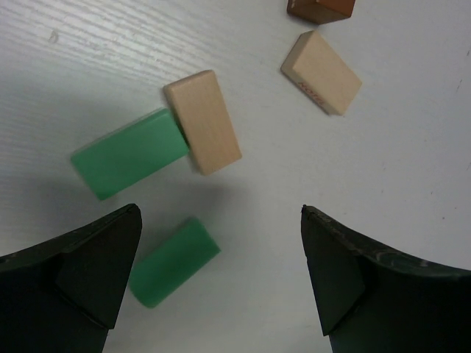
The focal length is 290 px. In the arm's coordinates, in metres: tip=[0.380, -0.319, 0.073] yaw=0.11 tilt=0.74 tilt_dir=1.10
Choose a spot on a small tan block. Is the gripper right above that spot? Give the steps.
Small tan block: pixel (195, 97)
Going straight down, the gripper lands at: (186, 182)
Gap right in the picture ≈ 0.003 m
Gap up in the picture ≈ 0.056 m
Picture right, in the arm's axes = (cos(yaw), sin(yaw)) = (cos(0.11), sin(0.11)) = (0.994, 0.110)
Picture up, in the arm's axes = (-sin(yaw), cos(yaw)) = (-0.110, 0.994)
Move = gap right × picture right + gap up × picture up = 0.003 × (0.994, 0.110) + 0.056 × (-0.110, 0.994) = (-0.003, 0.056) m
Goal = tip + move = (0.380, -0.319) + (-0.003, 0.056) = (0.377, -0.263) m
Length of the move = √((-0.003)² + 0.056²) = 0.056 m
Lined up (within 0.02 m)? 0.056 ≥ 0.02, so no
